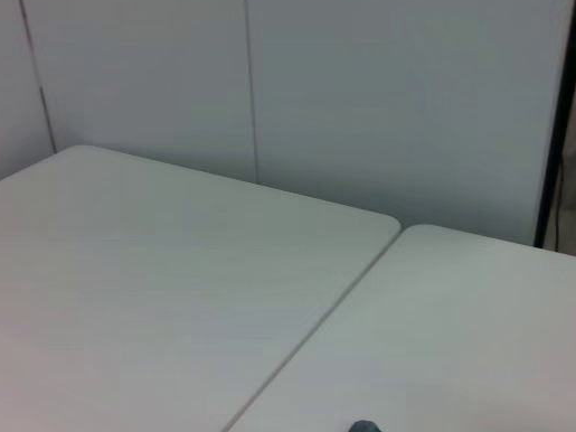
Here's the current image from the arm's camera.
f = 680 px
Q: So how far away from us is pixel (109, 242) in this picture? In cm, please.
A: Pixel (109, 242) sits 86 cm from the camera.
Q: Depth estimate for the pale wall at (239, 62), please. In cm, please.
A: Looking through the camera, the pale wall at (239, 62) is about 93 cm away.
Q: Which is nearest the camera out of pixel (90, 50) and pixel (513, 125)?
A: Of pixel (90, 50) and pixel (513, 125), nearest the camera position is pixel (513, 125).
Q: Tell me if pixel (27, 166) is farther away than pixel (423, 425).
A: Yes
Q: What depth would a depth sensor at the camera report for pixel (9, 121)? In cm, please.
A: Pixel (9, 121) is at a depth of 105 cm.
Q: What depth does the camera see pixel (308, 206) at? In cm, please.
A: The depth of pixel (308, 206) is 92 cm.
